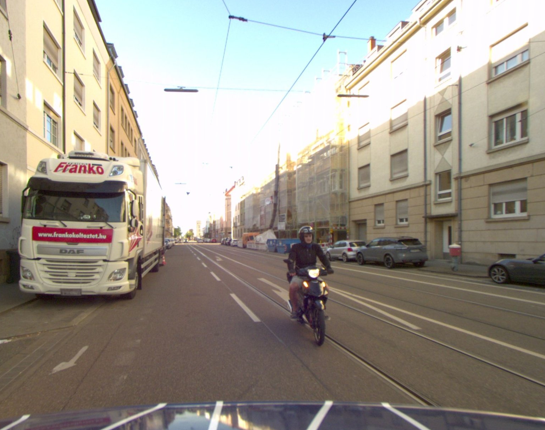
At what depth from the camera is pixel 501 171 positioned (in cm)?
1678

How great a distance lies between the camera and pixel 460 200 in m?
18.8

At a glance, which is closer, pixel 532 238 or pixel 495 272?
pixel 495 272

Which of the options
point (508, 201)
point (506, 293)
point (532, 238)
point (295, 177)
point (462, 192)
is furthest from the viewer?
point (295, 177)

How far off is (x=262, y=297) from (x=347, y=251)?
14140 mm

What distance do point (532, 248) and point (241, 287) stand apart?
12541mm

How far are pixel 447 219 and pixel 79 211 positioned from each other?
1866 centimetres

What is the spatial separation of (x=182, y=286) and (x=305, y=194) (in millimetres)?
24654

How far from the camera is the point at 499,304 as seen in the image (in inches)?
341

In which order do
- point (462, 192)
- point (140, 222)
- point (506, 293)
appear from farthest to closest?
point (462, 192) > point (506, 293) > point (140, 222)

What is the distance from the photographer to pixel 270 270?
639 inches

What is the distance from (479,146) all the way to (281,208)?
25.6 metres

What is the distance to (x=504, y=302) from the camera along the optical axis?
29.7ft

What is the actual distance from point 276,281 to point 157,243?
18.0 feet

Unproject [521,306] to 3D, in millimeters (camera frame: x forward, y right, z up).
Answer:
(8524, 5676, -2200)

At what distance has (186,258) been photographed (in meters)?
25.3

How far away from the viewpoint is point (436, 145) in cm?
2045

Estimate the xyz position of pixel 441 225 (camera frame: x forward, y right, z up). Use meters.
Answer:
(20.31, 9.25, -0.73)

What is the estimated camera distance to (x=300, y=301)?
4.97 metres

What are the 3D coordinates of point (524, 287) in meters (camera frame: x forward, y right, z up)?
(11.93, 7.98, -2.44)

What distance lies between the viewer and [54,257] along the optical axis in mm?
6181

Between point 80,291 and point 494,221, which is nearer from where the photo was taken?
point 80,291

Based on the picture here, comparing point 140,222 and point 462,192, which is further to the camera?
point 462,192
